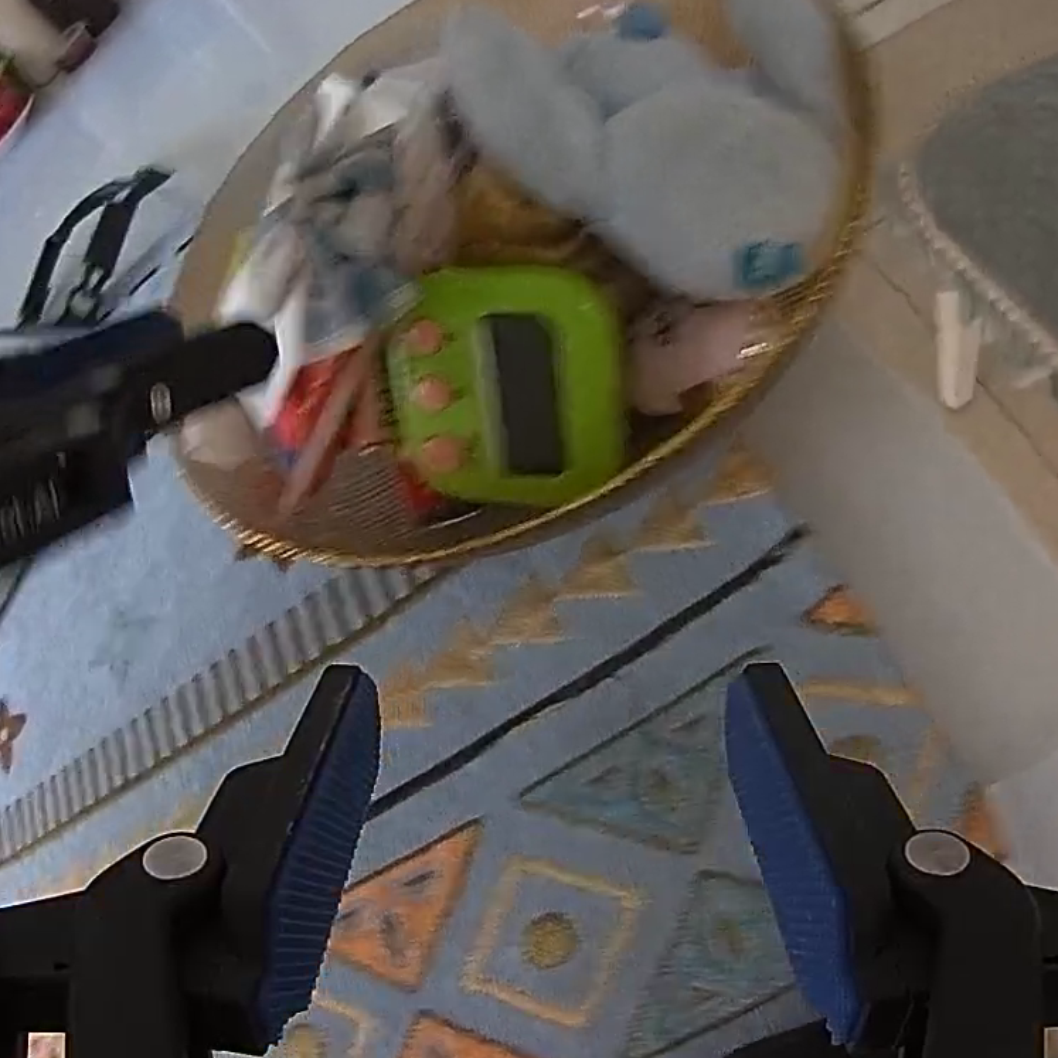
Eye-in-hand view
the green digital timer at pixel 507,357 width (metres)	0.067
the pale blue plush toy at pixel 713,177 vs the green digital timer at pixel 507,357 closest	pale blue plush toy
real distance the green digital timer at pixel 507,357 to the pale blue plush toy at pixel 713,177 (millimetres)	75
